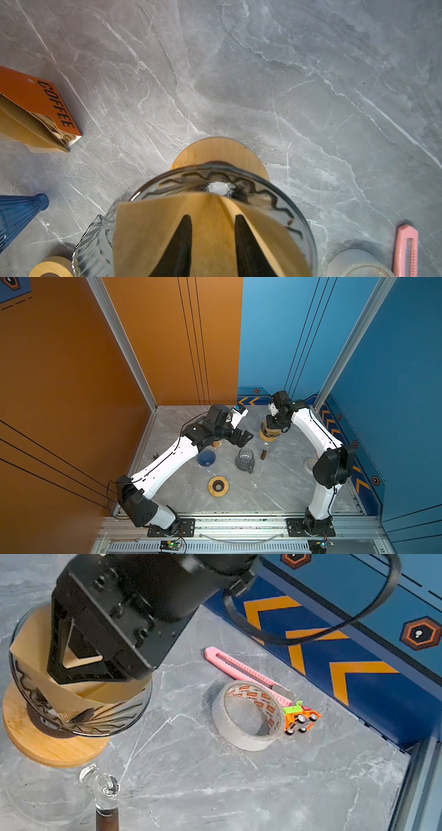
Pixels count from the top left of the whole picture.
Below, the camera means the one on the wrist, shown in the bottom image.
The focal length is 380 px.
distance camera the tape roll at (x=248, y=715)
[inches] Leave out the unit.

22.8

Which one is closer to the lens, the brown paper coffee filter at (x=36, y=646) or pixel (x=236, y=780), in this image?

brown paper coffee filter at (x=36, y=646)

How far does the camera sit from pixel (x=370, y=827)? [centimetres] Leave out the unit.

56.5

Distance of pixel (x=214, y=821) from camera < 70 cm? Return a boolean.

True

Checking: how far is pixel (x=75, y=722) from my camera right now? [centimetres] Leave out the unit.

25.3

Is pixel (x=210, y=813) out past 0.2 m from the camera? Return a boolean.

True

